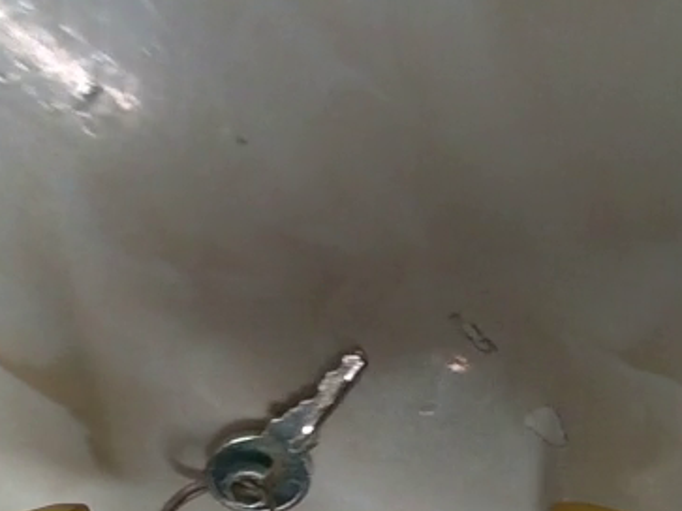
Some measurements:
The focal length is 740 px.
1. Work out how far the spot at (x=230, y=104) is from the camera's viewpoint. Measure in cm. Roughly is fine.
8
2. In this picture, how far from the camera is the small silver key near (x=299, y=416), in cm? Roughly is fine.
9
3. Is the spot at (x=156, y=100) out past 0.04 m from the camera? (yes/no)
yes
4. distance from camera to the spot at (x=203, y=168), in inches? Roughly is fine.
3
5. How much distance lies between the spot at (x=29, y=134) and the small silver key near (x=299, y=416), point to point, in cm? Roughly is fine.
5
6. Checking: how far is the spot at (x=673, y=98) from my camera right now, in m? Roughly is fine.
0.07
